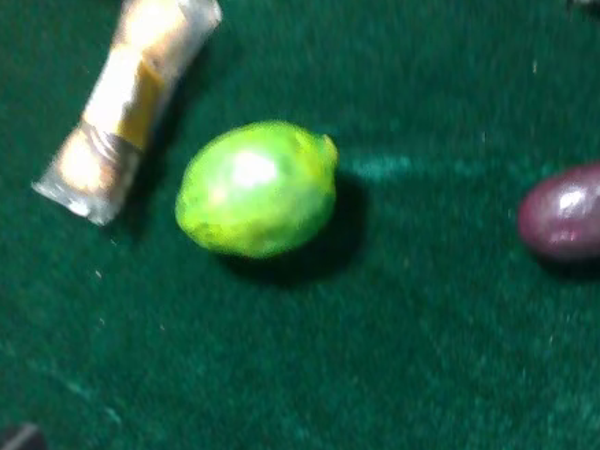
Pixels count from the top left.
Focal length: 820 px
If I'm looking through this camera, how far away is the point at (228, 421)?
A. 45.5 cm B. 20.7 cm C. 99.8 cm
A
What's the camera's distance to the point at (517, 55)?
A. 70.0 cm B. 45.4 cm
B
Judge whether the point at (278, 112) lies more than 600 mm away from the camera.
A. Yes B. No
B
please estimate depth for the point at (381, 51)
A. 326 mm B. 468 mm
B
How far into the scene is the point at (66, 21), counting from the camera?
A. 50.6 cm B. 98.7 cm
A
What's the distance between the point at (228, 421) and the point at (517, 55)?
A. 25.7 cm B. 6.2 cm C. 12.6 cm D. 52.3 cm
A
